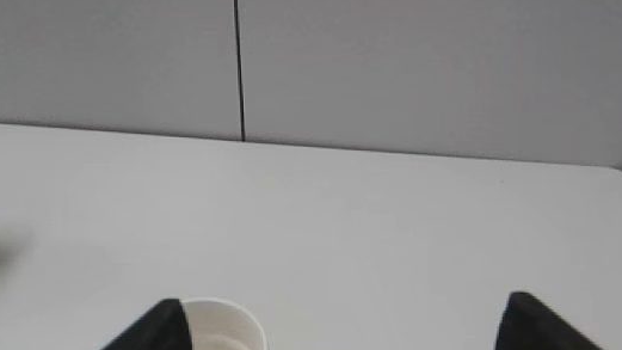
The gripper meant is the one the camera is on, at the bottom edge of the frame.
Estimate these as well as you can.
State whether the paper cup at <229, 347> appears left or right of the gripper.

left

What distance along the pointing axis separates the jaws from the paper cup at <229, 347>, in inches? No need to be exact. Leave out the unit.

6

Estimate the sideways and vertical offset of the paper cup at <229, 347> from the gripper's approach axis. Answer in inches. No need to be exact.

left by 2, down by 5

